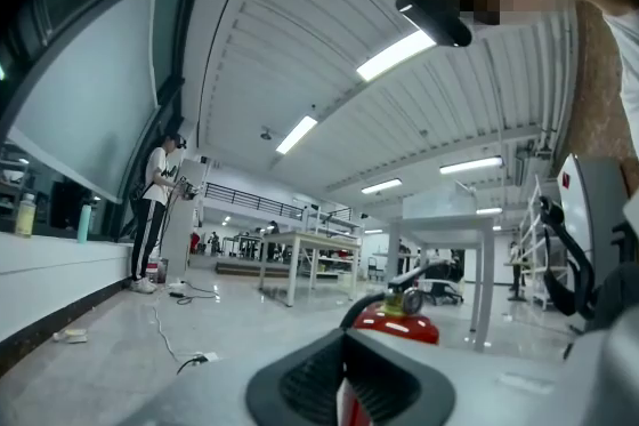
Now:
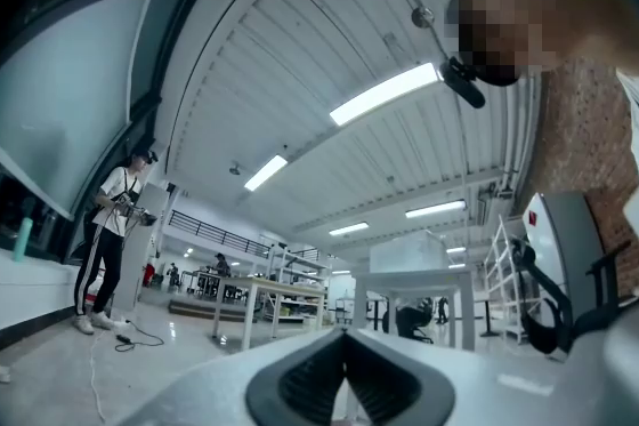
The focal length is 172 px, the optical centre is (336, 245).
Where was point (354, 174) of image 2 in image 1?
[385, 129]
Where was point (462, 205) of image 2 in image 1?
[499, 161]
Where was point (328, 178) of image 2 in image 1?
[358, 135]
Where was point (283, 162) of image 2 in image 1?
[313, 122]
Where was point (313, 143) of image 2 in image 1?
[341, 101]
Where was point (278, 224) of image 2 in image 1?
[311, 185]
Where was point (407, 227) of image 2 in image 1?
[442, 185]
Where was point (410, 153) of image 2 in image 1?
[443, 106]
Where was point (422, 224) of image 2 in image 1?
[458, 181]
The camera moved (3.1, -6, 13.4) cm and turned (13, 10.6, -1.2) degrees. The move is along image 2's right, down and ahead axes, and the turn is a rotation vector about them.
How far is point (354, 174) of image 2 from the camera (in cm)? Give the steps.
Match in image 1: (385, 129)
Lens distortion: too large to triangulate
Depth by eye ≈ 284.9 cm
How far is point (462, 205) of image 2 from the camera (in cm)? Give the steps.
Match in image 1: (499, 161)
Lens distortion: too large to triangulate
Depth by eye ≈ 268.3 cm
